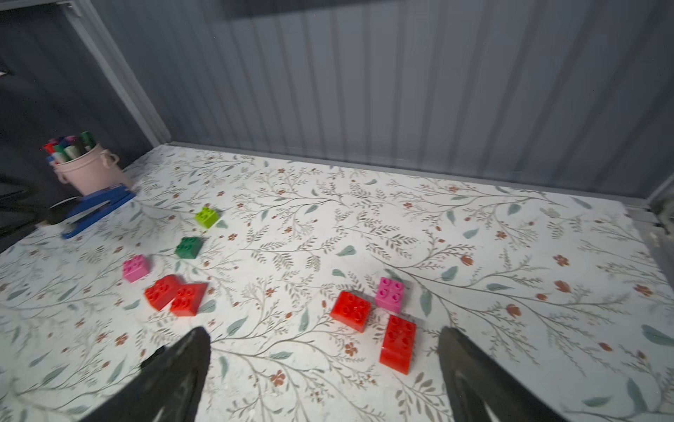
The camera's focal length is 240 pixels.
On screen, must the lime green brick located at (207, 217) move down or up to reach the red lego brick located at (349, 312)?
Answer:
Down
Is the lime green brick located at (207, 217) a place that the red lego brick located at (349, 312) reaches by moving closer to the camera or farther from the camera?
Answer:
Farther
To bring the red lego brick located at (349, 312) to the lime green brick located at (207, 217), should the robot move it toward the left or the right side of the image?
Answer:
Left
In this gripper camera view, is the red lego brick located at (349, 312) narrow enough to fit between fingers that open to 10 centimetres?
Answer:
Yep
